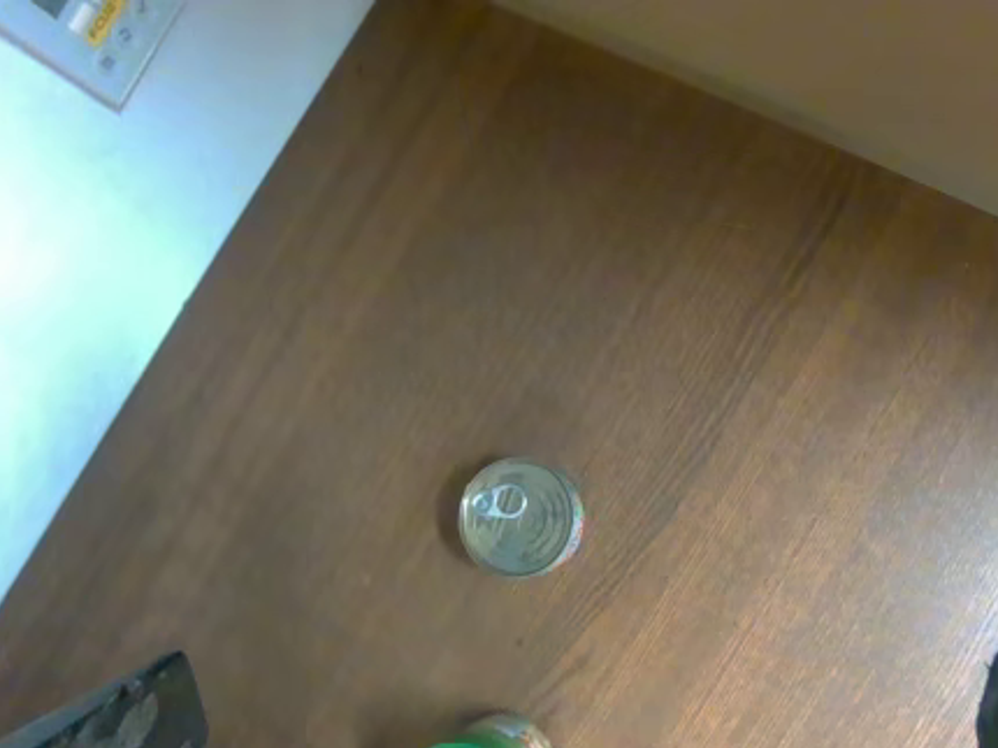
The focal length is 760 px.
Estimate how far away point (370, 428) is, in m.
0.54
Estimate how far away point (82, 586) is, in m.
0.57
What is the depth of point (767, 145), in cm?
51.8
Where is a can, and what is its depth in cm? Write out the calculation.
Location: (518, 502)
Edges: (460, 518), (583, 518)
Size in the image = 583 − 460 = 123 px
Real size ≈ 7.9 cm
Depth = focal length × real size / size in the image = 760 × 7.9 / 123 = 48.8 cm
